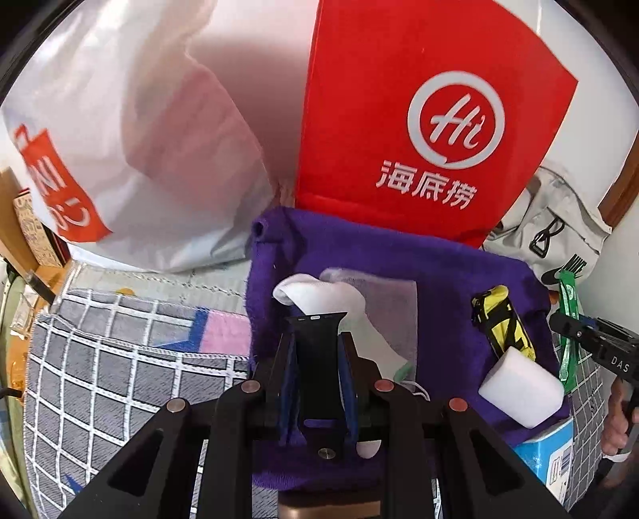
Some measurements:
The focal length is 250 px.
- sheer pouch (x, y): (383, 304)
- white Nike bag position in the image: Not in frame.
- yellow-black strap position in the image: (501, 321)
- purple towel visible: 1.
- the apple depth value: Can't see any apple.
- point (280, 138) z distance from camera: 23.1 cm.
- depth order point (266, 356) vs point (419, 167) - farther: Point (419, 167).
- point (253, 88) to the grey checked blanket located at (120, 359) straight line: 29.0 cm.
